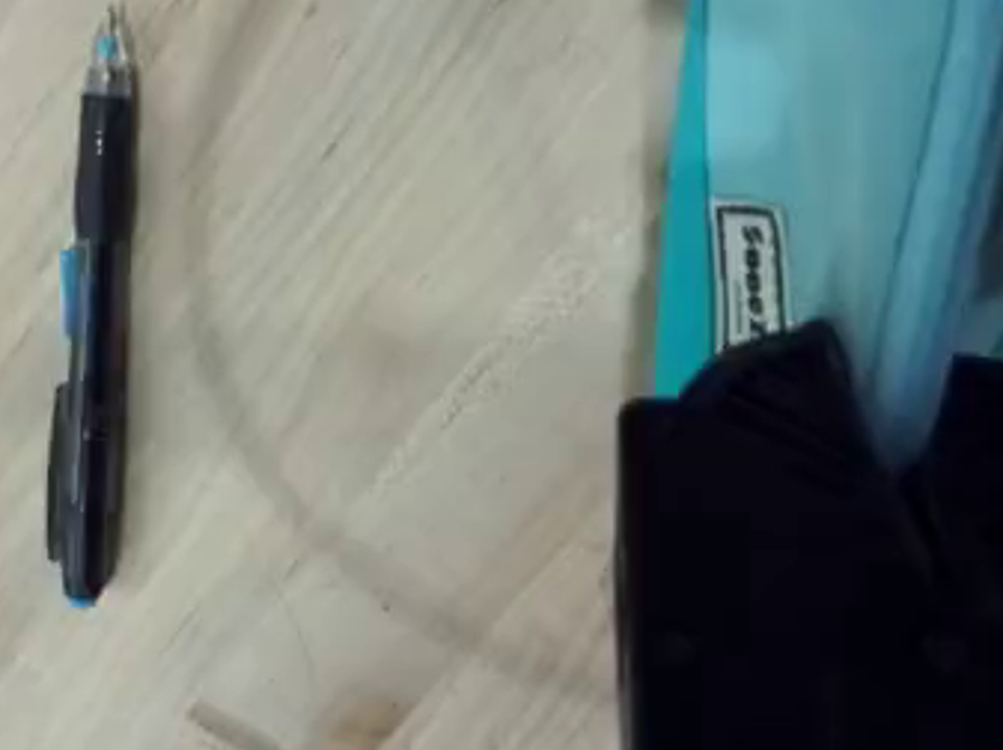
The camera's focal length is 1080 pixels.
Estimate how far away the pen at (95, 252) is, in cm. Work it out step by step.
Actual size: about 14.4 cm
Endpoints: (80, 605), (106, 20)
Size in the image = sqrt((106 - 80)^2 + (605 - 20)^2) = 586 px
Depth = focal length * actual size / size in the image = 1080 * 14.4 / 586 = 26.5 cm
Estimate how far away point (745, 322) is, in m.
0.200
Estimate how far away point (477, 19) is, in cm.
25.1
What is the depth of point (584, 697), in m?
0.279
